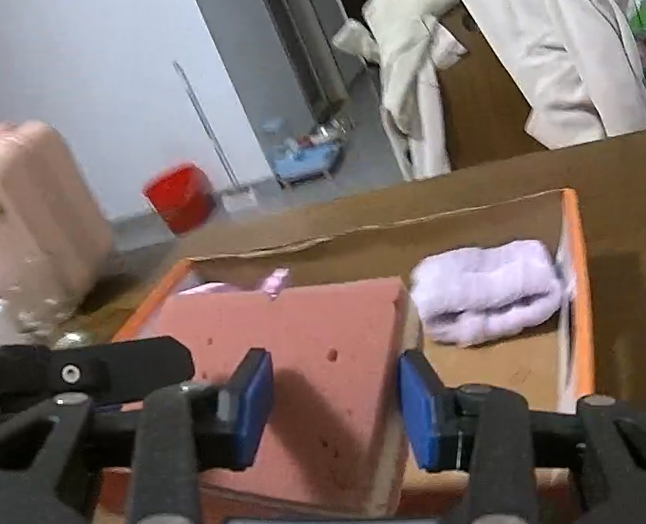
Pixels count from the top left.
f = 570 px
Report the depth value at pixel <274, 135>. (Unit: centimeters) 306.5 cm, roughly.
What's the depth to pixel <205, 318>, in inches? Its depth is about 6.6 in.
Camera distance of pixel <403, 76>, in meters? I'd estimate 1.040 m.
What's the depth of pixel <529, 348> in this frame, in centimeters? 34.1 cm, roughly.
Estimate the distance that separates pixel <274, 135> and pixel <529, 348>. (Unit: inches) Straight line: 112.3 in.
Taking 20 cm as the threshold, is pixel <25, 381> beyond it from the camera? nope
